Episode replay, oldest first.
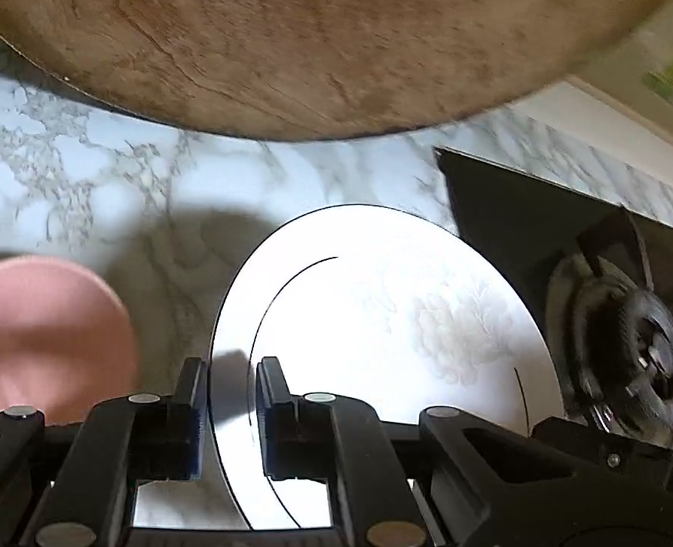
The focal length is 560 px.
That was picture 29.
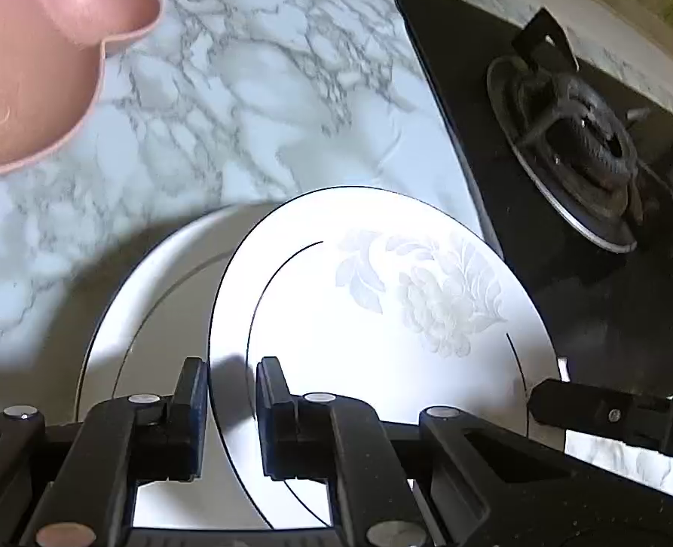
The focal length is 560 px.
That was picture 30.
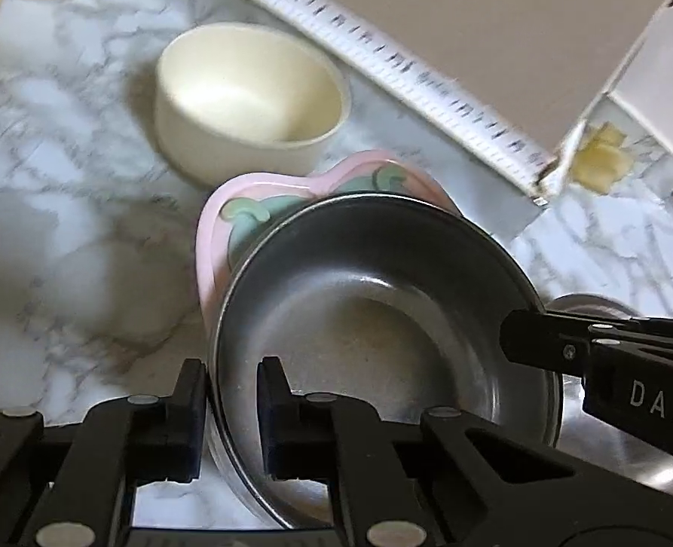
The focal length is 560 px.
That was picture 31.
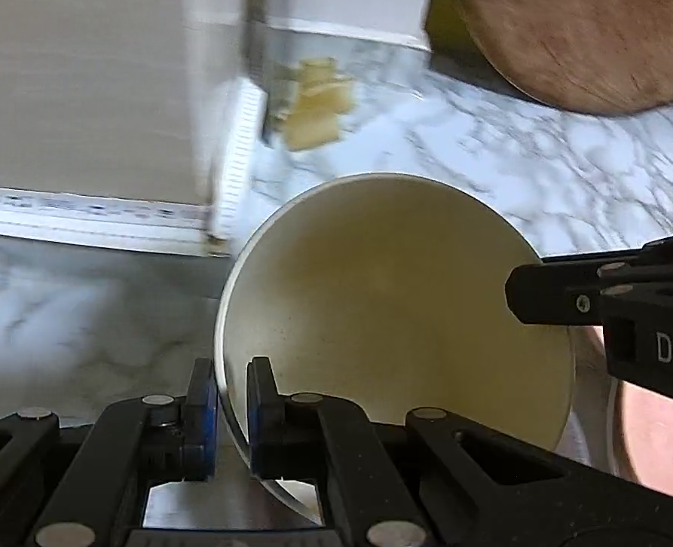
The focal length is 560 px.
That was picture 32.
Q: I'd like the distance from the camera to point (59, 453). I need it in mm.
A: 85
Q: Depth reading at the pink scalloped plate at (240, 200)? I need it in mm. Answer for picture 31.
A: 172
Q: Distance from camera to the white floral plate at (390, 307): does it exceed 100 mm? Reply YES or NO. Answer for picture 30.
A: YES.
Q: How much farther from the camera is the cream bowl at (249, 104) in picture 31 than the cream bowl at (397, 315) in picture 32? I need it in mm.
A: 169
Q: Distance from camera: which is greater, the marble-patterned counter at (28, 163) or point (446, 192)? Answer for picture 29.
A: point (446, 192)
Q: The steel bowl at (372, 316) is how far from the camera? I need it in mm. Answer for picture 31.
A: 187
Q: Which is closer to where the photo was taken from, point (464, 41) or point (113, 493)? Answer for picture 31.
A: point (113, 493)
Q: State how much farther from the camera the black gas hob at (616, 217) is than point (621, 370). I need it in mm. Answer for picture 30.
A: 79
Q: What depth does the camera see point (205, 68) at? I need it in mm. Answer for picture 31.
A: 339
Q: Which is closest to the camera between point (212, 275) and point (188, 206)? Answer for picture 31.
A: point (212, 275)
